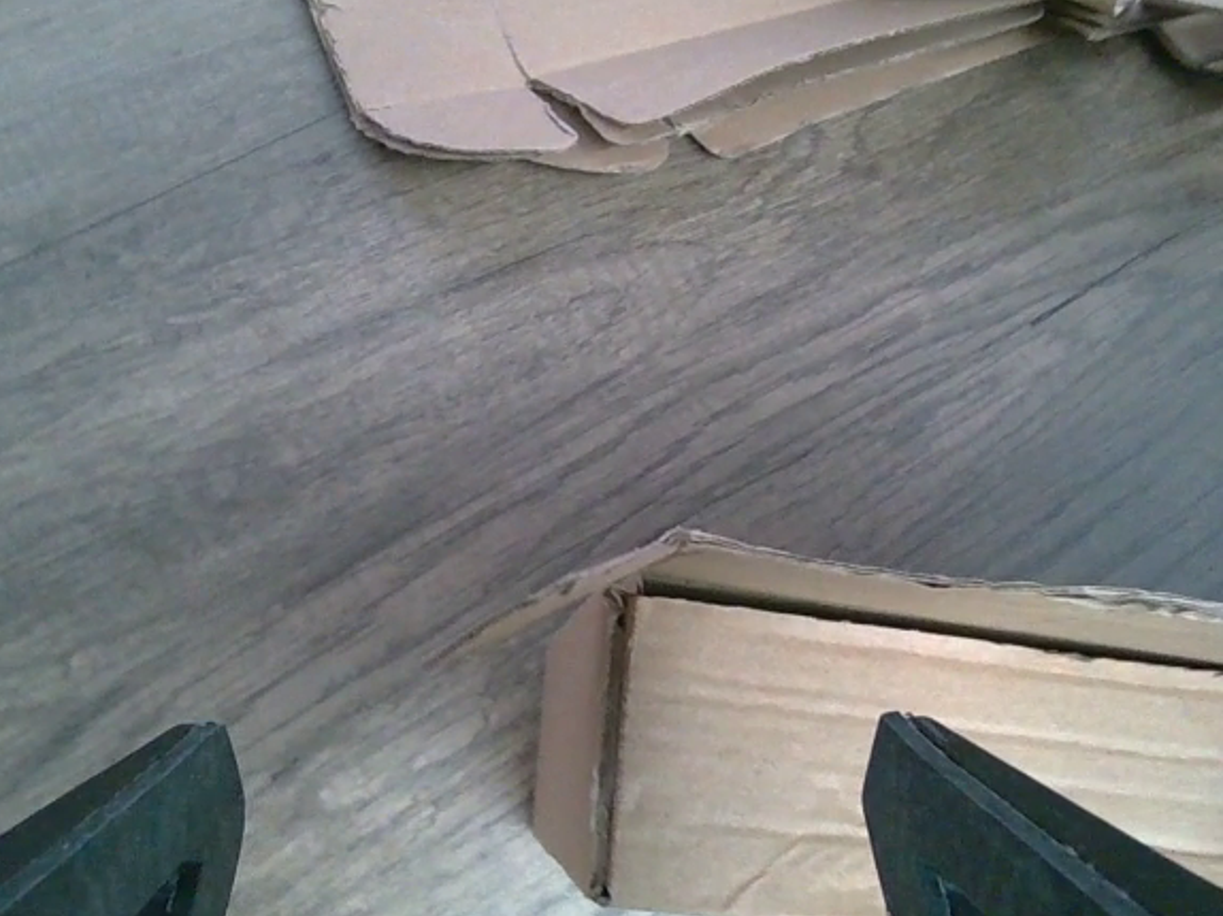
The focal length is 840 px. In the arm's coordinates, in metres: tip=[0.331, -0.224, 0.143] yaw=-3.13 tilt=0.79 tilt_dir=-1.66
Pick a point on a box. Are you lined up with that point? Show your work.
Box: pixel (723, 674)
Going straight down, the gripper lands at: (506, 771)
Gap right in the picture ≈ 0.032 m
Gap up in the picture ≈ 0.015 m
Picture right, in the arm's axes = (cos(yaw), sin(yaw)) = (cos(-3.13), sin(-3.13)) = (-1.000, -0.012)
Picture up, in the arm's axes = (-sin(yaw), cos(yaw)) = (0.012, -1.000)
Move = gap right × picture right + gap up × picture up = 0.032 × (-1.000, -0.012) + 0.015 × (0.012, -1.000) = (-0.032, -0.015) m
Goal = tip + move = (0.331, -0.224) + (-0.032, -0.015) = (0.299, -0.239) m
Length of the move = √((-0.032)² + (-0.015)²) = 0.035 m
Lined up (within 0.02 m)? 0.035 ≥ 0.02, so no
